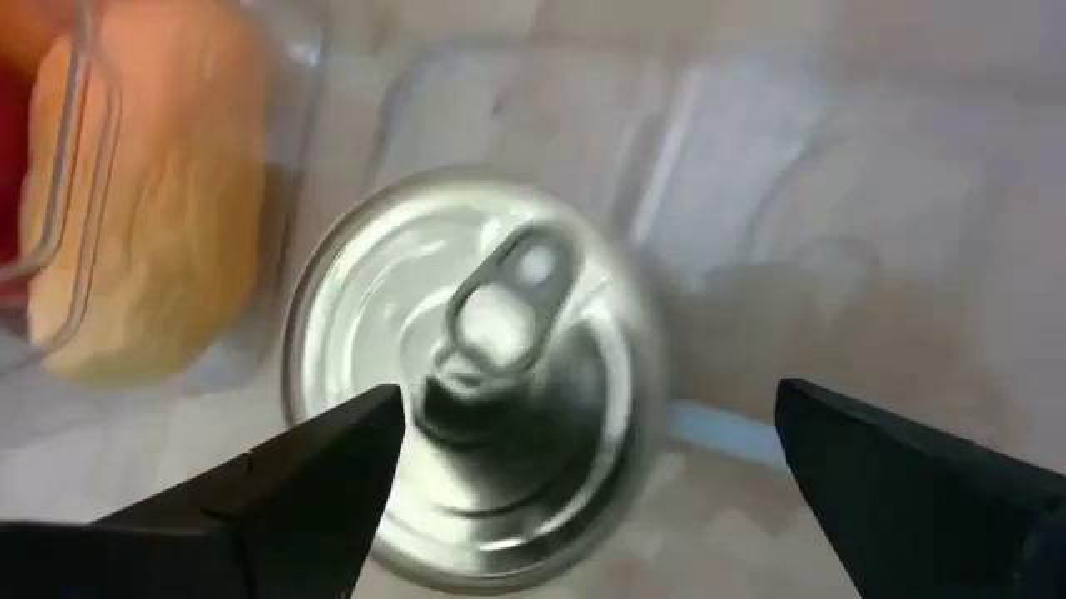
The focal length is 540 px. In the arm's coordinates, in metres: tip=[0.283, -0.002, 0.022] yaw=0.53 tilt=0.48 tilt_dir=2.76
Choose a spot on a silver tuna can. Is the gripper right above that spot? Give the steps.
Silver tuna can: pixel (450, 242)
Going straight down, the gripper lands at: (610, 384)
Offset right in the image ≈ -0.039 m
Offset up in the image ≈ 0.037 m
Image right, in the arm's axes = (cos(yaw), sin(yaw)) = (cos(0.53), sin(0.53)) = (0.863, 0.506)
Image up, in the arm's axes = (-sin(yaw), cos(yaw)) = (-0.506, 0.863)
Move = offset right × image right + offset up × image up = -0.039 × (0.863, 0.506) + 0.037 × (-0.506, 0.863) = (-0.052, 0.012) m
Goal = tip + move = (0.283, -0.002) + (-0.052, 0.012) = (0.231, 0.010) m
Length of the move = √((-0.052)² + 0.012²) = 0.053 m
Lined up (within 0.02 m)? 0.053 ≥ 0.02, so no
